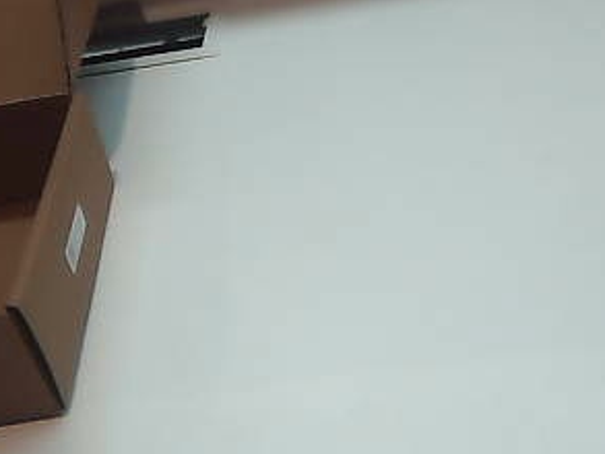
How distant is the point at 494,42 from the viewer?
604 millimetres

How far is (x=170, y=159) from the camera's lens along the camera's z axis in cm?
56.3

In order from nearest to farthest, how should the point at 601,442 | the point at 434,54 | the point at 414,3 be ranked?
the point at 601,442 < the point at 434,54 < the point at 414,3

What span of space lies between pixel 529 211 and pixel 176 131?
0.235 meters

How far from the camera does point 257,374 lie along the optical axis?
1.324 feet

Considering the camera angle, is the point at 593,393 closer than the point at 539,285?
Yes

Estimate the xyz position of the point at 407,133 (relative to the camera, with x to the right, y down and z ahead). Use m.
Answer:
(0.060, -0.053, 0.538)

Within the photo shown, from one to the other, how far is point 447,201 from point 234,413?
0.165m

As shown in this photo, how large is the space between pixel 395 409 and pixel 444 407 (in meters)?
0.020

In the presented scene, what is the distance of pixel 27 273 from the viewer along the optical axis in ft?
1.264

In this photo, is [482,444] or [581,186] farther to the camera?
[581,186]

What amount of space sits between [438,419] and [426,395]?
0.014 metres

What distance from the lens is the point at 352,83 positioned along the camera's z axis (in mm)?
596

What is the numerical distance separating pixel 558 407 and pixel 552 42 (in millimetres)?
300

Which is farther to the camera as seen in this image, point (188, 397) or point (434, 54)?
point (434, 54)

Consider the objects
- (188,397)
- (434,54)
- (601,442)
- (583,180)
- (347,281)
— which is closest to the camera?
(601,442)

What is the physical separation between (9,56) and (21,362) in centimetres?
25.1

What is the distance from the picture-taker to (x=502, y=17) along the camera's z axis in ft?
2.058

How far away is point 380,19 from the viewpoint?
25.91 inches

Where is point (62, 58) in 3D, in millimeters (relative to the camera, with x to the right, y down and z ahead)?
(-137, -96, 555)

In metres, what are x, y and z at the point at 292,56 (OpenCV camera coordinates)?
(-0.007, -0.112, 0.640)

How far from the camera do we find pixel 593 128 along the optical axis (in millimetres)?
507

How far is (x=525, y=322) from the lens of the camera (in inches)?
15.71
